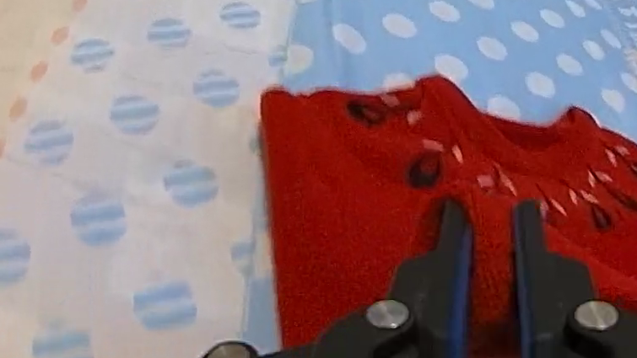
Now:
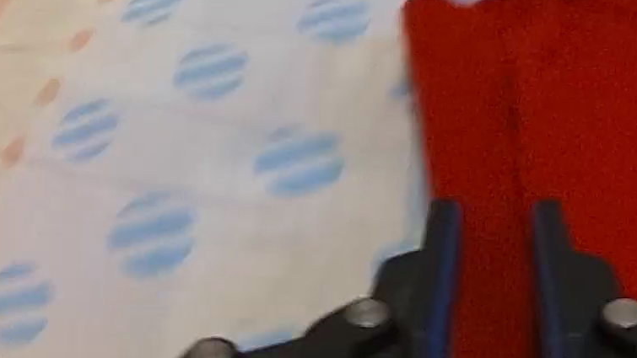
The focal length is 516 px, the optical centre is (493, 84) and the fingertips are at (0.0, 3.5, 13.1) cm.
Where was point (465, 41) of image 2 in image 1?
[300, 122]
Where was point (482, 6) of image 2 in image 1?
[314, 97]
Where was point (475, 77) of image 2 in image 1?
[305, 147]
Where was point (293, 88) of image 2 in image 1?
[187, 134]
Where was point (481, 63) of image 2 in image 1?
[310, 137]
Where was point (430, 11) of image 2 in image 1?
[277, 101]
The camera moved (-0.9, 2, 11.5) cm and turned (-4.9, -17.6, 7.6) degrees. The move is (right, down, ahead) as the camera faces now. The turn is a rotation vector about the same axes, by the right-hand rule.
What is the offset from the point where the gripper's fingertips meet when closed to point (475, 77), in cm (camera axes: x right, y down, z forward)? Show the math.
In image 1: (305, 147)
Lens distortion: too large to triangulate
Depth ~ 17.0 cm
Right of the camera = (x - centre x) * depth / focal length = (475 - 493) * 17.0 / 516 = -0.6 cm
Down from the camera = (y - centre y) * depth / focal length = (77 - 84) * 17.0 / 516 = -0.2 cm
Offset = (right, down, depth) - fingertips = (-0.6, -0.2, 17.0) - (0.0, 3.5, 13.1) = (-0.6, -3.7, 3.9) cm
Between the fingers? no
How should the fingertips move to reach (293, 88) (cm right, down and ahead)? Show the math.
In image 1: (187, 134)
Lens distortion: too large to triangulate
Depth ~ 18.4 cm
Right of the camera ~ -7.5 cm
Down from the camera ~ 0.2 cm
Offset = (right, down, depth) - fingertips = (-7.5, 0.2, 18.4) - (0.0, 3.5, 13.1) = (-7.5, -3.3, 5.3) cm
Between the fingers? no
